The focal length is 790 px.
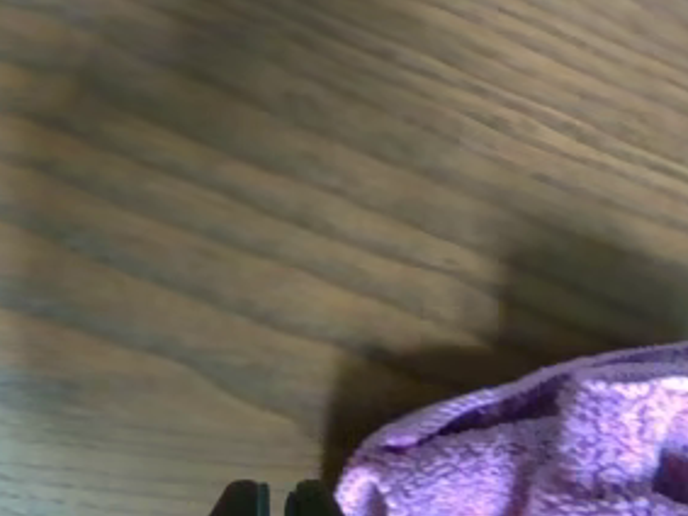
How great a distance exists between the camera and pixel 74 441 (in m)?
0.17

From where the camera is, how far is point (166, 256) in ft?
0.58

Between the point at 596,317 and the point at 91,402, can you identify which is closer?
the point at 91,402

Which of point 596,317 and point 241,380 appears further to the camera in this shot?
point 596,317

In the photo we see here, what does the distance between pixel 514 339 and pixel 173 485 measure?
0.10 meters

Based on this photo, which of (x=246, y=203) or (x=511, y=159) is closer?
(x=246, y=203)

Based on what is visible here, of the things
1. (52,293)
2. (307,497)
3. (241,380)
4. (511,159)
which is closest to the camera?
(307,497)

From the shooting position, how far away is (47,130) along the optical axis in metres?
0.16

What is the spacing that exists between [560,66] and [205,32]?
4.02 inches

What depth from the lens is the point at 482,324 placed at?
216 mm

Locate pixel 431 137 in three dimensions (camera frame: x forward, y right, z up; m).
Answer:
(0.206, 0.022, 0.031)

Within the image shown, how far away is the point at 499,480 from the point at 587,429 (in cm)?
2.1

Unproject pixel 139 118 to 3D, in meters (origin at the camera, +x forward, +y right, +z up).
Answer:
(0.171, -0.046, 0.031)

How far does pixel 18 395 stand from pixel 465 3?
0.15m

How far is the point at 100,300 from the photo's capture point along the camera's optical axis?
17.0 cm

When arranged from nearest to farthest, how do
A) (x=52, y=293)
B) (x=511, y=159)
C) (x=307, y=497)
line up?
1. (x=307, y=497)
2. (x=52, y=293)
3. (x=511, y=159)

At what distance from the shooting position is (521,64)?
217 mm

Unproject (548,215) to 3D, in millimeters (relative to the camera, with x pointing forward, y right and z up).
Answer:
(224, 55, 12)

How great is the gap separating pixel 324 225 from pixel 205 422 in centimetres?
5.5

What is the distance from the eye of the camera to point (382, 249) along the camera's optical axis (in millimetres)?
201

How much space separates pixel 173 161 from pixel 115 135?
0.01 metres

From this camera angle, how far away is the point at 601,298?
23.3cm

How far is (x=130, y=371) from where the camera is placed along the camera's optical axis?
174 mm
